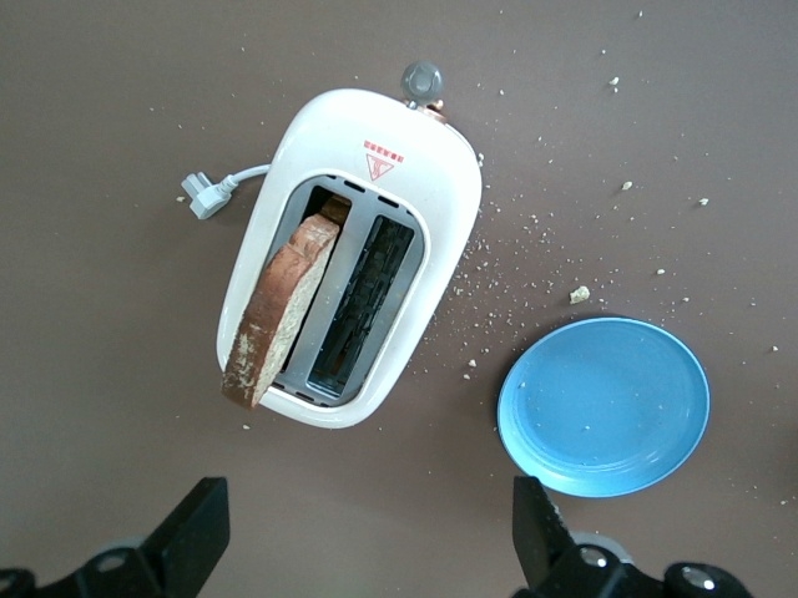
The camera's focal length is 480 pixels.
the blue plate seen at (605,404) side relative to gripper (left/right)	Right.
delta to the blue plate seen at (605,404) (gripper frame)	21.2 centimeters to the right, 6.5 centimeters down, 31.3 centimeters forward.
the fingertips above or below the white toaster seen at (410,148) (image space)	Below.
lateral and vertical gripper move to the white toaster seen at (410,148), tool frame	1.4 centimeters to the right, 14.0 centimeters up.
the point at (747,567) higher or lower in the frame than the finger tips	Lower.
